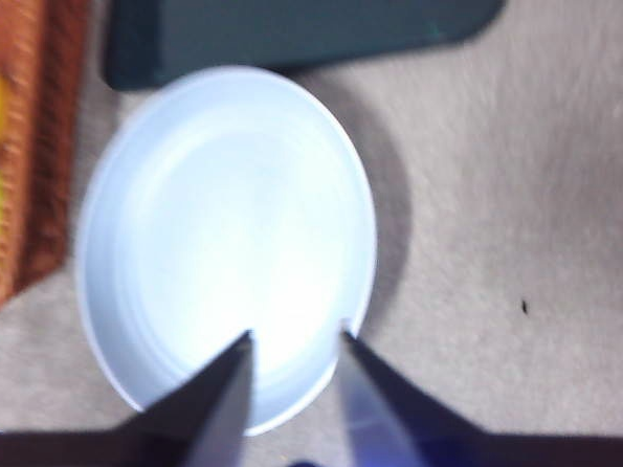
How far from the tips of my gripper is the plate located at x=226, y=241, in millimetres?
I'd put it at 166 millimetres.
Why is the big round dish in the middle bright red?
It isn't red; it's white or pale blue.
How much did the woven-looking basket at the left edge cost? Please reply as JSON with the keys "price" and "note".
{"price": null, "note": "The photo doesn't show what it cost, so I can't tell."}
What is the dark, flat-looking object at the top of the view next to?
It is next to the round dish, just beyond its upper rim.
